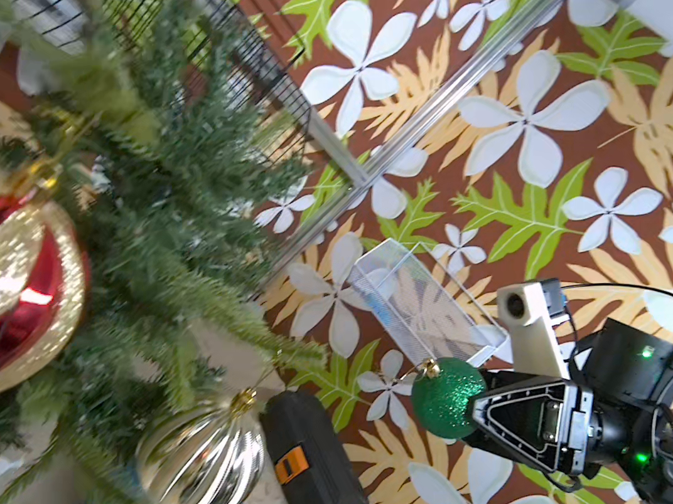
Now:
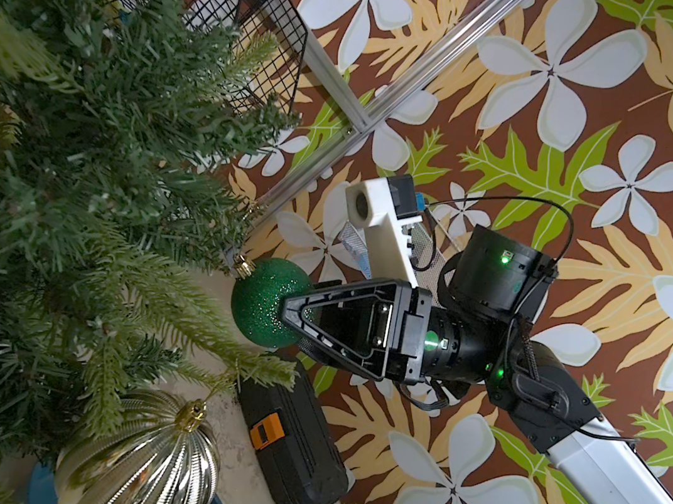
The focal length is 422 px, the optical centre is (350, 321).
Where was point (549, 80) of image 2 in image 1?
[524, 128]
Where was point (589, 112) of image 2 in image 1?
[563, 152]
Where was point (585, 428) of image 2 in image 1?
moved
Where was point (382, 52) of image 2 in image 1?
[374, 118]
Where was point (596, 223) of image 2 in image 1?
[583, 248]
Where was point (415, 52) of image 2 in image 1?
[403, 116]
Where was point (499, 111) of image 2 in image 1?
[483, 158]
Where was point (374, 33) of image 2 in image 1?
[366, 103]
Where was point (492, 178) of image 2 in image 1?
[483, 216]
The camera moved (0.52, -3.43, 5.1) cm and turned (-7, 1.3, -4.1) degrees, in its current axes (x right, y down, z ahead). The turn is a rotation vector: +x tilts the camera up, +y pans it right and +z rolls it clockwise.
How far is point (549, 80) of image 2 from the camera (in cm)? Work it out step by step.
Match in image 1: (524, 128)
Lens distortion: small, but non-square pixels can throw off triangulation
Depth by eye ≈ 73.4 cm
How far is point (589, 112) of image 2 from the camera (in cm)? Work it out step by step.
Match in image 1: (563, 152)
Lens distortion: small, but non-square pixels can throw off triangulation
Depth by eye ≈ 70.7 cm
